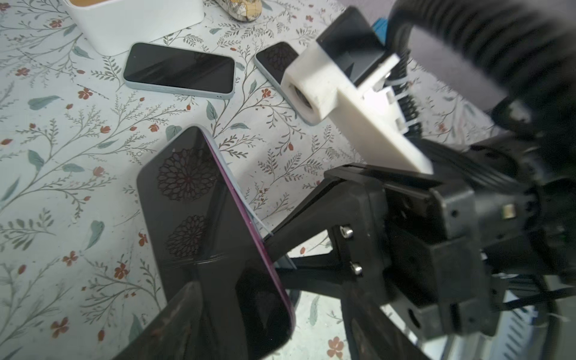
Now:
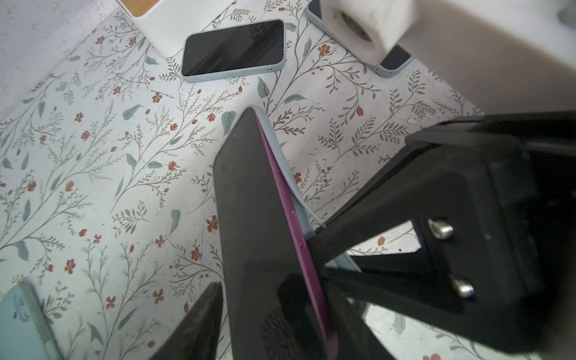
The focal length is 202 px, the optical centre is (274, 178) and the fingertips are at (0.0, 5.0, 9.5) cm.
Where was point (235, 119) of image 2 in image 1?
[177, 134]
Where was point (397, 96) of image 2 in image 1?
[316, 140]
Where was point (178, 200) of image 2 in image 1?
[103, 210]
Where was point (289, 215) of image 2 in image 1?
[248, 223]
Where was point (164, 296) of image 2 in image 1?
[70, 326]
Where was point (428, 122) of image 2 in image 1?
[335, 163]
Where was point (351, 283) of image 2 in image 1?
[290, 276]
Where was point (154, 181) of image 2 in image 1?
[71, 187]
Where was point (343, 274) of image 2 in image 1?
[285, 271]
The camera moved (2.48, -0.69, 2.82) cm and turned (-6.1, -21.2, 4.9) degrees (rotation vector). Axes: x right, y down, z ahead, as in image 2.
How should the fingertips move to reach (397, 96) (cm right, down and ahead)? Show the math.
Match in image 1: (316, 140)
Lens distortion: small
Corrected for the turn = (316, 140) rotated by (6.1, 21.2, -4.9) degrees = (402, 101)
Disparity in x = 402 - 397 = 5 px, too small to triangulate
Depth by eye ~ 21.9 cm
Right of the camera ~ 13.4 cm
Down from the camera ~ -8.3 cm
Offset = (right, down, depth) - fingertips = (13.4, -8.3, 21.9) - (0.0, 5.0, 9.5) = (13.4, -13.3, 12.4) cm
Is that point where the fingertips would close? no
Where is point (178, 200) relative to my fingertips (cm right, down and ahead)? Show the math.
Match in image 1: (103, 210)
Lens distortion: small
Corrected for the turn = (103, 210) rotated by (6.1, 21.2, -4.9) degrees = (207, 193)
Disparity in x = 207 - 178 = 29 px
Pixels from centre = 207 - 274 = -67 px
Depth = (focal length * move right - pixels from centre * move ahead) / disparity = (202 * 2.48 - (-67) * 2.82) / 29 = (500.96 - (-188.94)) / 29 = 689.9 / 29 = 23.8 cm
Right of the camera ~ -11.2 cm
Down from the camera ~ 2.4 cm
Offset = (right, down, depth) - fingertips = (-11.2, 2.4, 23.8) - (0.0, 5.0, 9.5) = (-11.2, -2.6, 14.3) cm
Is that point where the fingertips would close? no
